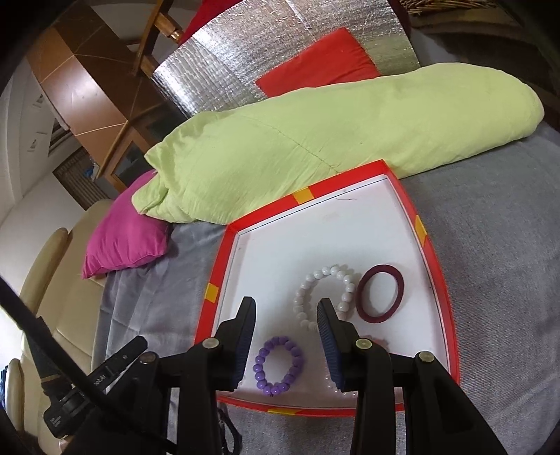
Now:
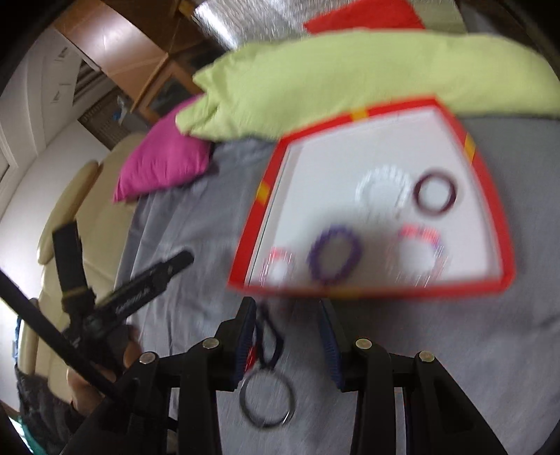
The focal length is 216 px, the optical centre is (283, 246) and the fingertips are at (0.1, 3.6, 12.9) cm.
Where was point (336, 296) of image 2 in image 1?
[279, 412]
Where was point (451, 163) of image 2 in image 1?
[401, 246]
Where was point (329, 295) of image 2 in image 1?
[271, 411]
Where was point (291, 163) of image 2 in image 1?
[238, 257]
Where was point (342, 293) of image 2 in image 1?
[284, 410]
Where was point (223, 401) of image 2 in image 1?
out of view
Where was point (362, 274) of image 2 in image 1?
[303, 390]
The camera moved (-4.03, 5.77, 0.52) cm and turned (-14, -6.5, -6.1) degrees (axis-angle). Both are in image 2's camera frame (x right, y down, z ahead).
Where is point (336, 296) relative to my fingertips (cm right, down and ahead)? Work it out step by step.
Same point in image 1: (279, 412)
Lens distortion: too large to triangulate
Depth ≈ 15.7 cm
Right of the camera ≈ 4.0 cm
Down from the camera ≈ 3.8 cm
From the fingertips = (right, down, depth) - fingertips = (4.0, 3.8, 15.7) - (0.1, 3.6, 12.9) = (3.9, 0.2, 2.8) cm
Is that point where the fingertips would close? no
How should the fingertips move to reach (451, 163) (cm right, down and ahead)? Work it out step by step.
Same point in image 1: (401, 246)
Lens distortion: too large to triangulate
Depth ≈ 16.1 cm
Right of the camera ≈ 17.4 cm
Down from the camera ≈ -8.7 cm
From the fingertips = (right, down, depth) - fingertips = (17.4, -8.7, 16.1) - (0.1, 3.6, 12.9) = (17.3, -12.3, 3.2) cm
Is that point where the fingertips would close? no
